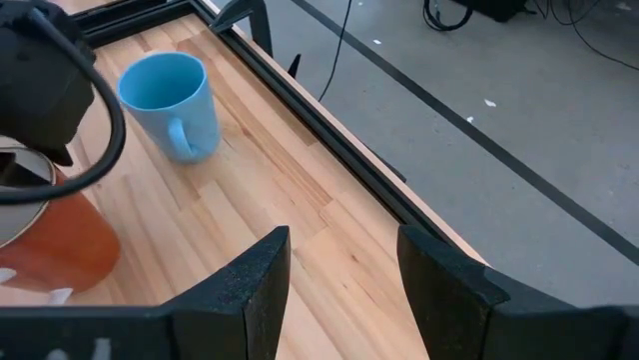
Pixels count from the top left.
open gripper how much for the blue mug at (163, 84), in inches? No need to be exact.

Approximately 3in

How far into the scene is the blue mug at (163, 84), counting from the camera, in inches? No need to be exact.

Approximately 15in

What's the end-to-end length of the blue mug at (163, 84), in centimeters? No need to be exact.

Approximately 12cm

